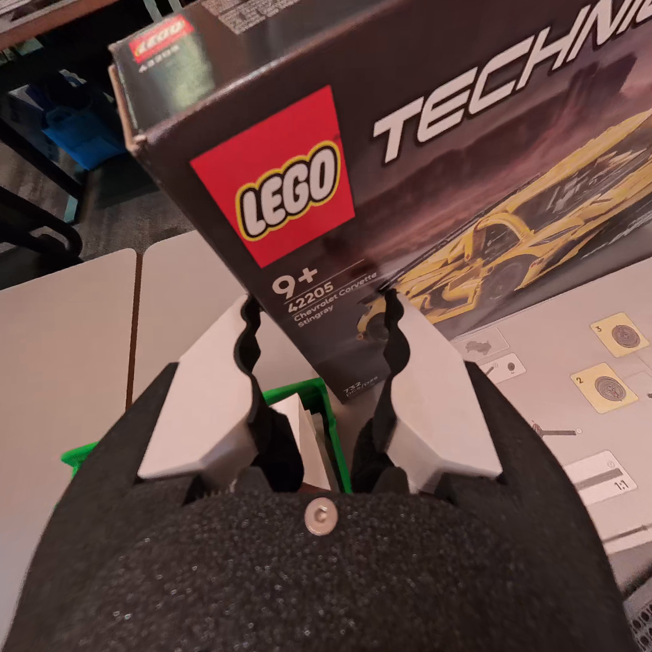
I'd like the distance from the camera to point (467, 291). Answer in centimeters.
About 18.9 centimeters

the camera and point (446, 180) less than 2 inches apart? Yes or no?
No

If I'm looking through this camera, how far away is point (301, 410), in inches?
About 7.2 inches

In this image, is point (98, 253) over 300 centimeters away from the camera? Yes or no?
No

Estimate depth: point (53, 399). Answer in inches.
About 13.8 inches

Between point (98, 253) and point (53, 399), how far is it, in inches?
About 59.7 inches

